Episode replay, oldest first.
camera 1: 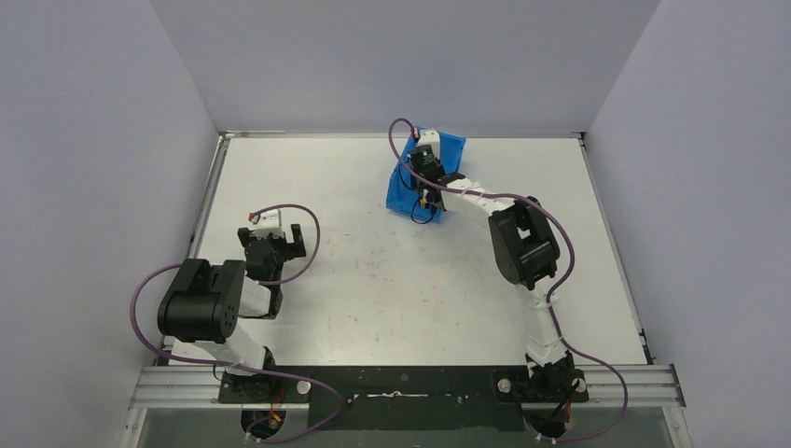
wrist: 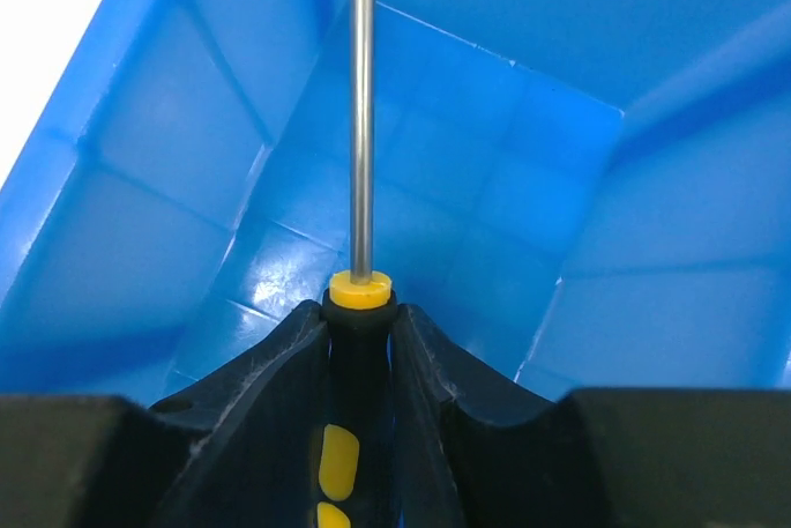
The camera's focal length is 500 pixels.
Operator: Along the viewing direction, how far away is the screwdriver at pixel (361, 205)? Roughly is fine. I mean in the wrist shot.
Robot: Roughly 5 in from the viewpoint.
